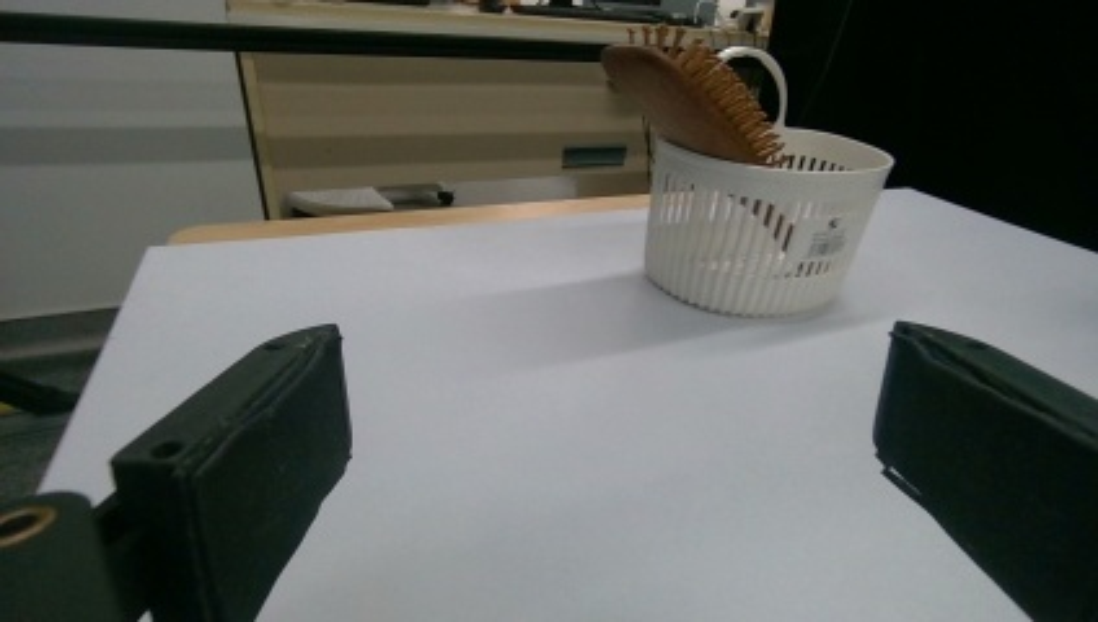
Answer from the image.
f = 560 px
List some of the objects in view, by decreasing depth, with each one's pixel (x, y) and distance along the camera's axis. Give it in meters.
white plastic basket: [723, 237], 0.347 m
brown wooden hairbrush: [695, 102], 0.302 m

